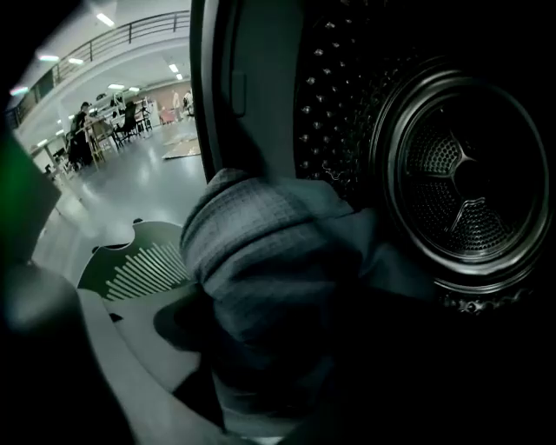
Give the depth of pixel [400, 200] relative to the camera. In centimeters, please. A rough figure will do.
I'd say 30 centimeters.
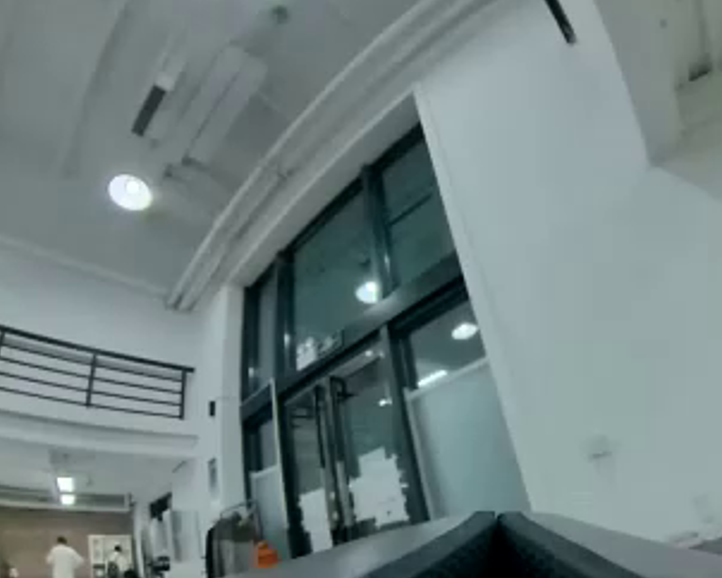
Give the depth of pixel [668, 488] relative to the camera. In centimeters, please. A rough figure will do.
I'd say 88 centimeters.
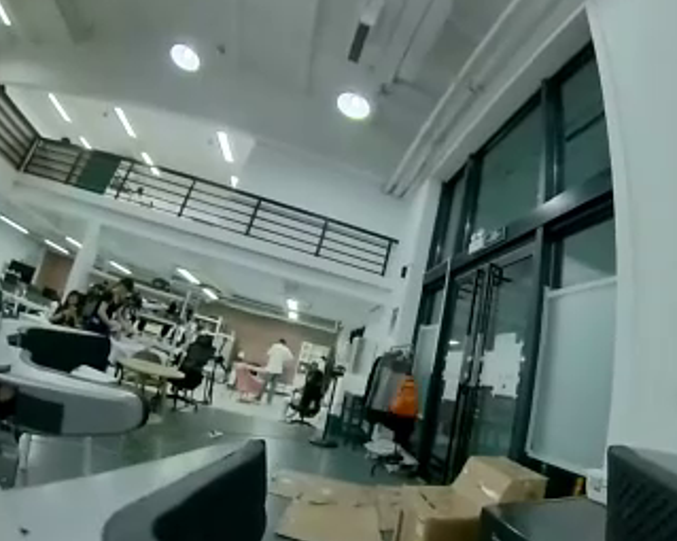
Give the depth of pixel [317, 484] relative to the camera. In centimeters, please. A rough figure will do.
I'd say 259 centimeters.
